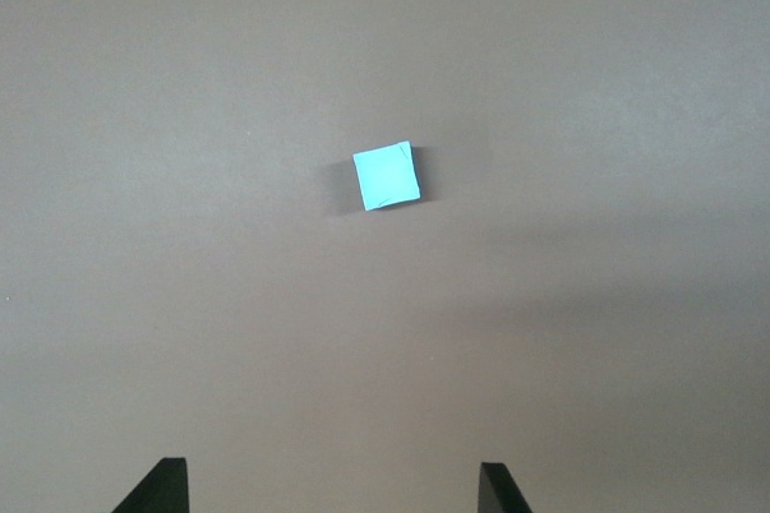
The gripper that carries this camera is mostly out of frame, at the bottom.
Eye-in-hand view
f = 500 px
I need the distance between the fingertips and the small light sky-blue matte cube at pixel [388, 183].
Distance from the fingertips to the small light sky-blue matte cube at pixel [388, 183]: 40.9 centimeters.
